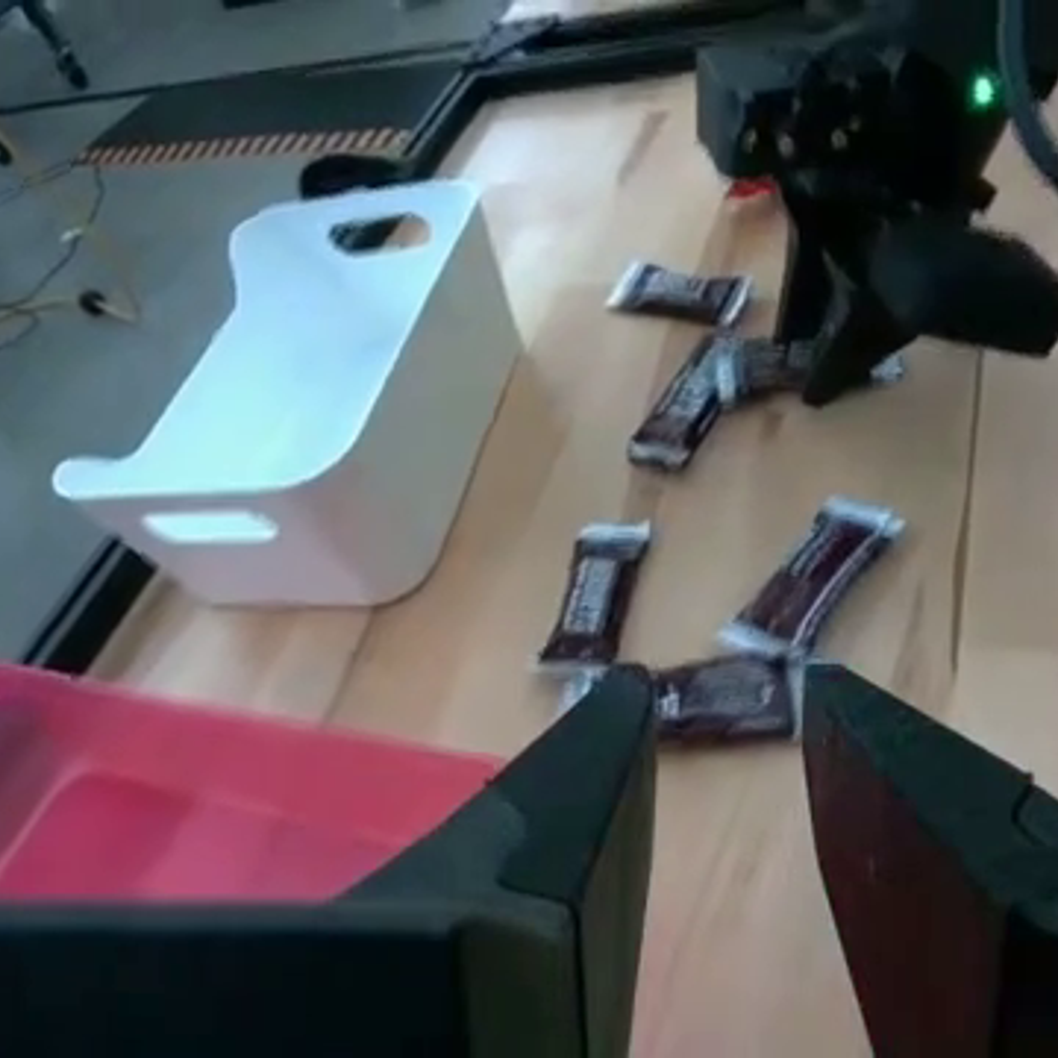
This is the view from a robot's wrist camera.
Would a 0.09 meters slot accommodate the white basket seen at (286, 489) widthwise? No.
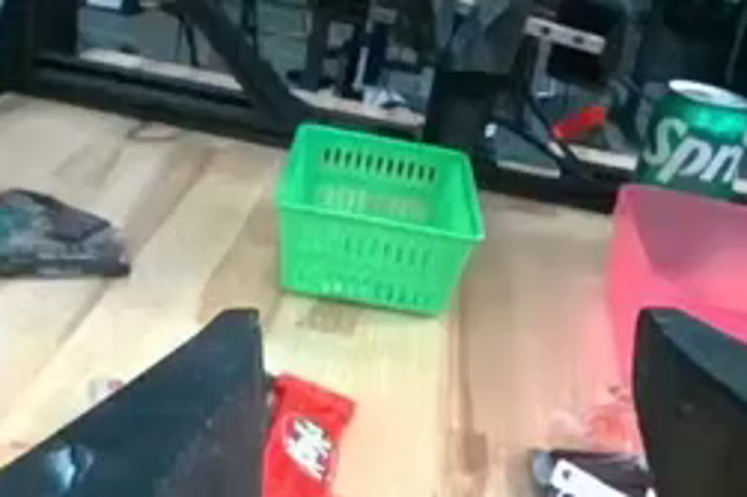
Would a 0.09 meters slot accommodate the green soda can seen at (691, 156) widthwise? Yes.
